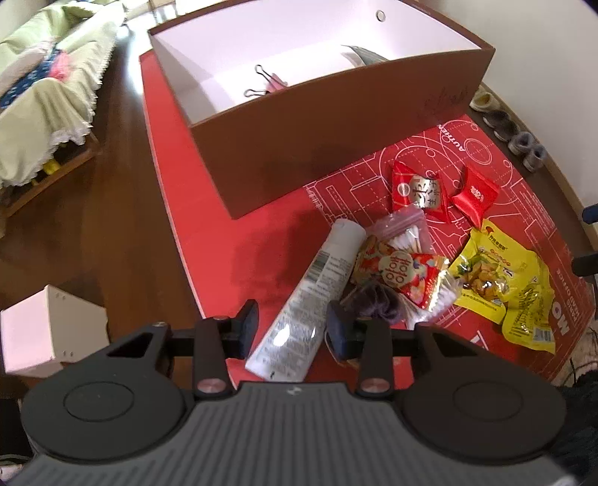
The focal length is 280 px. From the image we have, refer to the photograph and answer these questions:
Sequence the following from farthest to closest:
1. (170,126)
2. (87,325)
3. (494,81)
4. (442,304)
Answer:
1. (494,81)
2. (87,325)
3. (170,126)
4. (442,304)

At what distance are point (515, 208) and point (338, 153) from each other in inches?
8.68

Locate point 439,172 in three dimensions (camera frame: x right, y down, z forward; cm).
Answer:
(15.9, -7.2, 26.9)

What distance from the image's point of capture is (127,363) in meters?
0.061

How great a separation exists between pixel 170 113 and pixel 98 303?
0.902 meters

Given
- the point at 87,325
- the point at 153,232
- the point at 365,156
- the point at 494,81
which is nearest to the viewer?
the point at 365,156

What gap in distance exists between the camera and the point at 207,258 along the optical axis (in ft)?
0.789

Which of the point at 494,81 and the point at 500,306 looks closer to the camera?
the point at 500,306

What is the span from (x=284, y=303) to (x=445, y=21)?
1.275 feet

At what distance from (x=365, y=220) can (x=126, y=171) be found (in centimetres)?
125.4

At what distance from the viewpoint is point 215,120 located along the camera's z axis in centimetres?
14.8

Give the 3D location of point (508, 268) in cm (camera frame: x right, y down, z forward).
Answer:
(20.2, 2.8, 20.4)

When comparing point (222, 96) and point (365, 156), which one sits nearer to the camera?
point (365, 156)

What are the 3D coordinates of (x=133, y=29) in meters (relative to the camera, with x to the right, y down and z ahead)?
(-1.806, -2.348, 2.070)

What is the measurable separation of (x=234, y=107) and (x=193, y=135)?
0.029 metres

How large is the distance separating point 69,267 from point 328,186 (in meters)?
1.227

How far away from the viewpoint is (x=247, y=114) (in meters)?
0.157

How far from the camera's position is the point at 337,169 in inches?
10.64

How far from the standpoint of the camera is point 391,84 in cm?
19.3

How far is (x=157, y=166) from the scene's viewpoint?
0.945 ft

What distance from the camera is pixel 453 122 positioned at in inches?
11.91

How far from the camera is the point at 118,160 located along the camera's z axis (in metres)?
1.149
